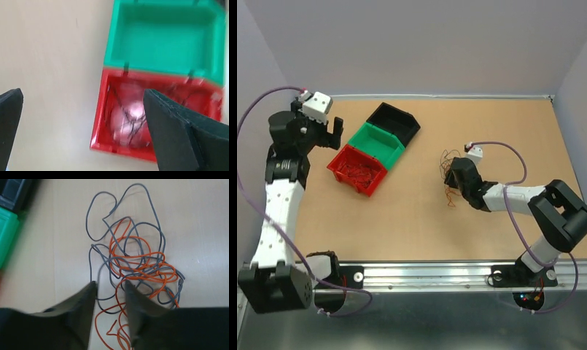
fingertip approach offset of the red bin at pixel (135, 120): 9.3 cm
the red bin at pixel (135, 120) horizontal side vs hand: right
